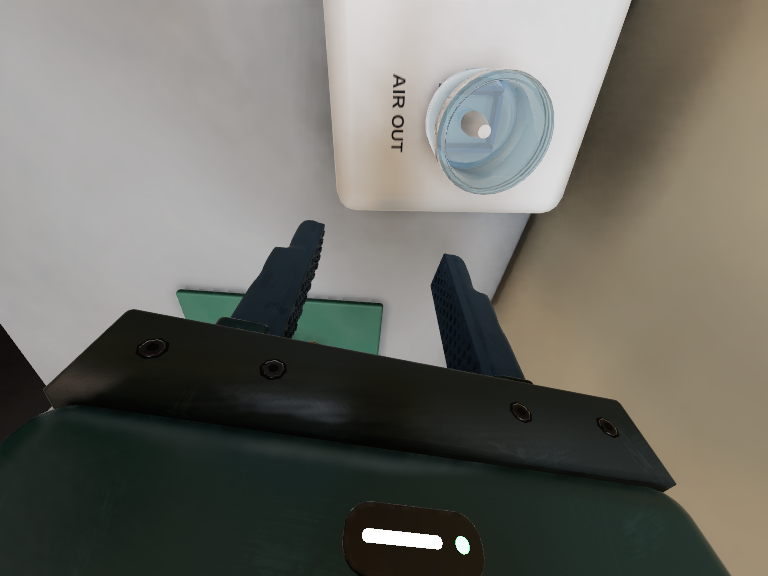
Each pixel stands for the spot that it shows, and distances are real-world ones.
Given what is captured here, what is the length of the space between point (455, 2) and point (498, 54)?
2.9cm

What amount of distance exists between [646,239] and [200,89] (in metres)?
0.309

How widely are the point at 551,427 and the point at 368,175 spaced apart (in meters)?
0.154

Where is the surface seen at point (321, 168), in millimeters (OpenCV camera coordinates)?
(-52, -100, 263)

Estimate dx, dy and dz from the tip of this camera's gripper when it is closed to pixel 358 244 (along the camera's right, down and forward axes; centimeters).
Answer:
(-2.3, -2.7, 15.3)

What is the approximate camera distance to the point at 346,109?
161 millimetres

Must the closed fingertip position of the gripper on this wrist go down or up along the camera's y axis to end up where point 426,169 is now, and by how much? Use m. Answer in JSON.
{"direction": "up", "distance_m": 0.051}

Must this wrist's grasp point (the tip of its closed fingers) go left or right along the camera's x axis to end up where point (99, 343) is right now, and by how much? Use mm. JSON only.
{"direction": "left", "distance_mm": 47}

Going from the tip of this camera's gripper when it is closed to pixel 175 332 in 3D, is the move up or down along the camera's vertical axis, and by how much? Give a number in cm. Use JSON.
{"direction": "down", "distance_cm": 2.4}

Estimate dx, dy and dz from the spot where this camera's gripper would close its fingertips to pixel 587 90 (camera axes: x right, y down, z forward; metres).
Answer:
(0.102, -0.082, 0.003)

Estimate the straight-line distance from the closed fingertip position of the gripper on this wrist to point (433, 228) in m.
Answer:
0.156

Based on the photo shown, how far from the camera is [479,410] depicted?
0.206ft

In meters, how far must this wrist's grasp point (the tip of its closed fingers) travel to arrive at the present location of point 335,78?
0.091

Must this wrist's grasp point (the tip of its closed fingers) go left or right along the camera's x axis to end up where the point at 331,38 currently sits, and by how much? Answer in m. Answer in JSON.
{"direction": "left", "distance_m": 0.023}

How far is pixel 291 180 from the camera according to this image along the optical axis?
0.884ft

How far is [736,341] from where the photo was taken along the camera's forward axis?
126mm

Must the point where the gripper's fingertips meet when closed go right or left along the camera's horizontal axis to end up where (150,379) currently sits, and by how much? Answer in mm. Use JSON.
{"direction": "left", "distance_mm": 36}

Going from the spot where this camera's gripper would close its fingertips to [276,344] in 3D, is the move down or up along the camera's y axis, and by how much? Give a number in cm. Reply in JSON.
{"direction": "down", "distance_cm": 2.7}

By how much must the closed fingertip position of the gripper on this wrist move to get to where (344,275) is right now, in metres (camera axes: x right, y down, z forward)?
(-0.039, 0.002, 0.174)

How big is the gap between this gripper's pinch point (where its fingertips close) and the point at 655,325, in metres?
0.144
